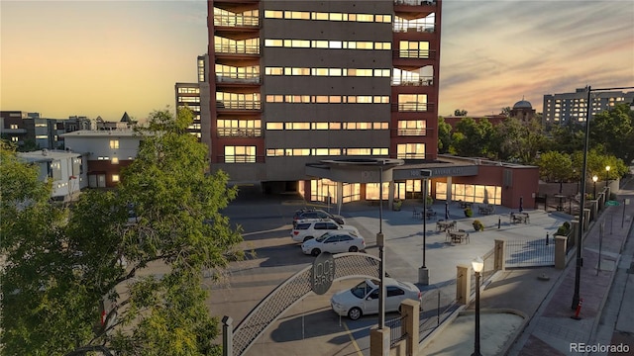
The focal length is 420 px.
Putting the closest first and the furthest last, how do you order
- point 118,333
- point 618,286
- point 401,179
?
point 118,333
point 618,286
point 401,179

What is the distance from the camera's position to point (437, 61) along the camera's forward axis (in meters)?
51.0

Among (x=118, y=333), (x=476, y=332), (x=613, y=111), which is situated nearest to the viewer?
(x=118, y=333)

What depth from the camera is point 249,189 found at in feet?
197

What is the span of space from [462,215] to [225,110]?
27538 mm

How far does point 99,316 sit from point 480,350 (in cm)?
1281

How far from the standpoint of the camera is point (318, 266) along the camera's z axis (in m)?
11.1

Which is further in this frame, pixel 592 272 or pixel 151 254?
pixel 592 272

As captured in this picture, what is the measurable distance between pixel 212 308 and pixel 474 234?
21284 mm

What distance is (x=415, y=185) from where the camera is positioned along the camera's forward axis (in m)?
48.0

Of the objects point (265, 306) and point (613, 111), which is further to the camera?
point (613, 111)

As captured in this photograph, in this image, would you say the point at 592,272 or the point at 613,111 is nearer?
the point at 592,272

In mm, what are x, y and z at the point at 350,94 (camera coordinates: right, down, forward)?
(3895, -9825, 49094)

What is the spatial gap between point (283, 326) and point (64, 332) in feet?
32.5

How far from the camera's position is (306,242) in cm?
2698

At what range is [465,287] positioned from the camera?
18.9 meters

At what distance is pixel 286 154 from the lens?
48.9 meters

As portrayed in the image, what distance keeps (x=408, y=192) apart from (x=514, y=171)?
36.9ft

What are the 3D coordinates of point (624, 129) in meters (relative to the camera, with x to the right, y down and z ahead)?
(46.49, -7.41, 63.22)

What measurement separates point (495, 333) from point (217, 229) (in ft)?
40.0

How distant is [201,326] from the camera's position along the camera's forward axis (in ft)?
33.0

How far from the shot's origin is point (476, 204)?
45375 mm

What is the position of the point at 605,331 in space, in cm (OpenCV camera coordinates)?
(1161, 619, 1681)
